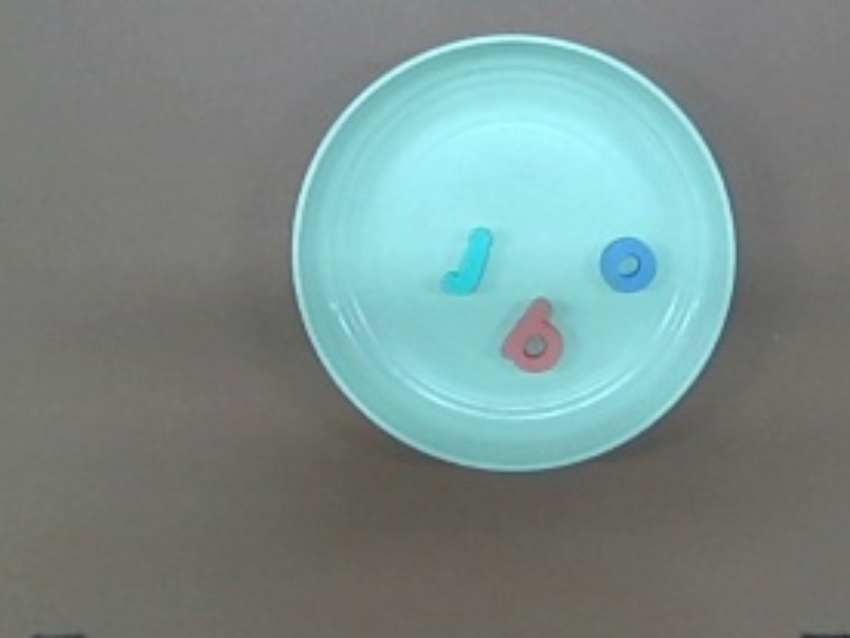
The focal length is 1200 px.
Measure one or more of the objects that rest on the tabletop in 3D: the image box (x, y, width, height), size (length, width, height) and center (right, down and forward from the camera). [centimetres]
- mint green plate: [293, 34, 443, 438], [19.2, 19.1, 2.1], [4.1, -2.9, 54.4] cm

